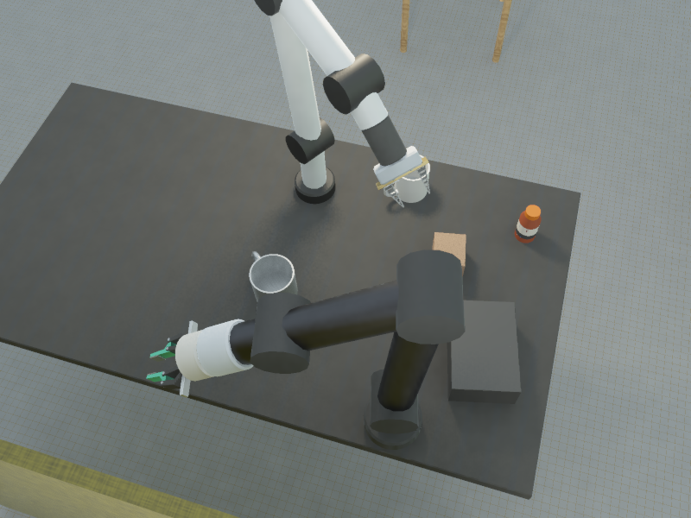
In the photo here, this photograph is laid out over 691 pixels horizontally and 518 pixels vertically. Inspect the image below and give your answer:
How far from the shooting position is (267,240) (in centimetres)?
146.8

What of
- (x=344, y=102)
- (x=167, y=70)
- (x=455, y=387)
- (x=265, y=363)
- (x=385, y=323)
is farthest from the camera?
(x=167, y=70)

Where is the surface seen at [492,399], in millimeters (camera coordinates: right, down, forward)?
(271, 259, 1249)

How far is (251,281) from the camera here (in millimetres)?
1326

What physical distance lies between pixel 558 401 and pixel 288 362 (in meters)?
1.349

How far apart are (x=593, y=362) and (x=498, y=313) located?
957 mm

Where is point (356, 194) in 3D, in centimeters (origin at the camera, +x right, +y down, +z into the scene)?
(2.4, -14.5, 152.3)

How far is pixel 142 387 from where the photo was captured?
209.4 centimetres

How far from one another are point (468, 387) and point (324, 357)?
11.25 inches

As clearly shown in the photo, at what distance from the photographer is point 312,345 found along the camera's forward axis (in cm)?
90.3

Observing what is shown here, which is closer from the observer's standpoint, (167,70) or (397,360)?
(397,360)

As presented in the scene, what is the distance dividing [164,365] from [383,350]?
1.406ft

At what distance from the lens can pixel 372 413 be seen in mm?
1129

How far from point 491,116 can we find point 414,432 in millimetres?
1707

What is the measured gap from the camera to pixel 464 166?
2.498 m

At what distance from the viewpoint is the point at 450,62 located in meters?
2.774

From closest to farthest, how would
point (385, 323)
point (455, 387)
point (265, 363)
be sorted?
point (385, 323)
point (265, 363)
point (455, 387)

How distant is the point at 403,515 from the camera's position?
1878 mm

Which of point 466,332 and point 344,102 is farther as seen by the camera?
point 466,332

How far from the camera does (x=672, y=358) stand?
209.0 cm

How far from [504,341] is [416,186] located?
0.394 m

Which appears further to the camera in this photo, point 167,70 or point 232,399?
point 167,70

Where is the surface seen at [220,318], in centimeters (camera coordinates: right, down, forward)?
(-25.3, 12.0, 137.5)
